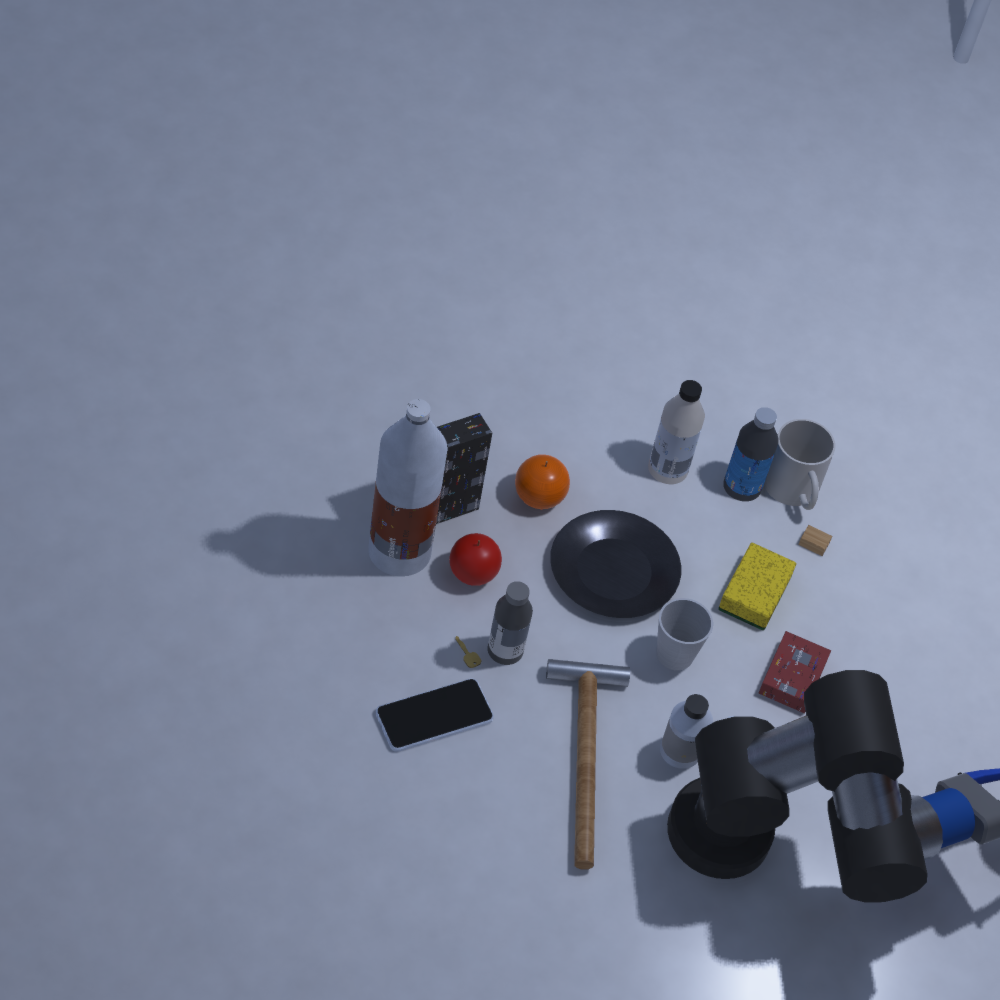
the bottle at (752, 457) camera range ... 2.99m
the block at (815, 540) depth from viewpoint ... 3.02m
3D distance between the spot at (796, 659) and the spot at (69, 68) ... 1.55m
